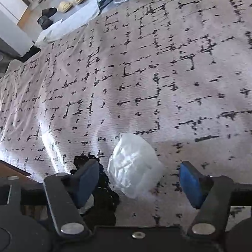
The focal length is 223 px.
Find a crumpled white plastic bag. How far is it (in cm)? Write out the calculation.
Pixel: (133, 169)
Opposite edges: (123, 194), (147, 142)
Size in the image = sqrt((147 - 123)^2 + (194 - 142)^2) = 57 px
Physical size ≈ 4.6 cm
Distance = focal length * physical size / size in the image = 223 * 4.6 / 57 = 18.0 cm
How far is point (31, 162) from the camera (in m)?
0.274
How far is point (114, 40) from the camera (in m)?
0.309
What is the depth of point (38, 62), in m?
0.406
